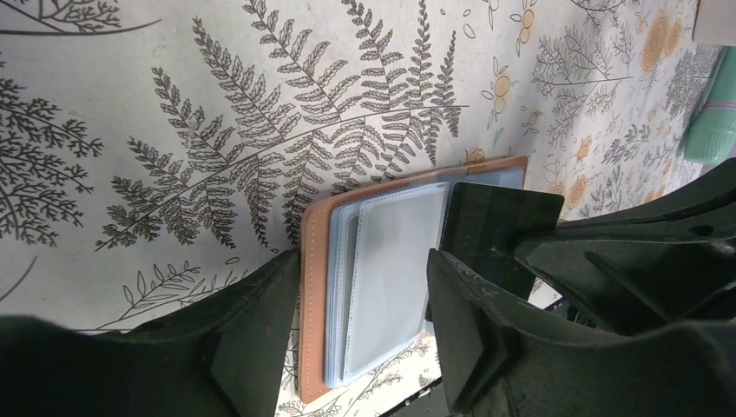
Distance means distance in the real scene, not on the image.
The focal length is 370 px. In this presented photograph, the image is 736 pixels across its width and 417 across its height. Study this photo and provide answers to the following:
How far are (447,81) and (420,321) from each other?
0.125 m

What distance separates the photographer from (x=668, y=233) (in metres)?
0.168

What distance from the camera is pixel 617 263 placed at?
0.590 feet

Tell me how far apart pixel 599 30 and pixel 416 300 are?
0.217 metres

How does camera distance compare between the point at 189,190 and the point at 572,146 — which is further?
the point at 572,146

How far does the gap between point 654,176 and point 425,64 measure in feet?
1.365

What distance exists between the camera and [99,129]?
0.324 ft

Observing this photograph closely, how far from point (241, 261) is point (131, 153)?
52 mm

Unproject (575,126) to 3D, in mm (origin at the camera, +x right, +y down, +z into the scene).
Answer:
(149, -62, 269)

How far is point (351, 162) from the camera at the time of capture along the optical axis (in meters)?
0.154

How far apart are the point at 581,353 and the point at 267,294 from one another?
7.7cm

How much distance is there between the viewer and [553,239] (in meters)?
0.181

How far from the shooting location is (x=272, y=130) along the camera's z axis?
0.423ft

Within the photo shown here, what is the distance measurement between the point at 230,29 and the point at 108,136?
46 millimetres

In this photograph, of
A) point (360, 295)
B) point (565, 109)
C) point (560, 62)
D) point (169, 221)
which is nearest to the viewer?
point (169, 221)

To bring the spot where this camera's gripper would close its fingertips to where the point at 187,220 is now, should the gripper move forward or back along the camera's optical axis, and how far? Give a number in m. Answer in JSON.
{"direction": "back", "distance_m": 0.028}

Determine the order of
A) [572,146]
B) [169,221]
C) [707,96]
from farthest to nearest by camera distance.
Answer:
1. [707,96]
2. [572,146]
3. [169,221]

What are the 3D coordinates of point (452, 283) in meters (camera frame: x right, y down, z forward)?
(0.023, 0.020, 0.104)

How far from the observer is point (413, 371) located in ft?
0.784

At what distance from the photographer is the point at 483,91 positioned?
0.192 metres

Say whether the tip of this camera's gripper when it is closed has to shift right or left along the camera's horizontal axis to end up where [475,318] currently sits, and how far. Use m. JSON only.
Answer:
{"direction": "right", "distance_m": 0.025}

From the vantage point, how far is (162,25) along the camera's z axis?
0.328 ft

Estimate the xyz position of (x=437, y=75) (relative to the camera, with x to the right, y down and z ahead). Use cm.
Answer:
(3.1, -6.2, 16.9)

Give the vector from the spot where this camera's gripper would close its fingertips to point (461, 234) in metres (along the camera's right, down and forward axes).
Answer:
(0.048, -0.008, 0.037)

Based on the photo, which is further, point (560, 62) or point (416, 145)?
point (560, 62)

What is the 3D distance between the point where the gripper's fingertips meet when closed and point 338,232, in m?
0.015

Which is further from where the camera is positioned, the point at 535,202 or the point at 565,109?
the point at 565,109
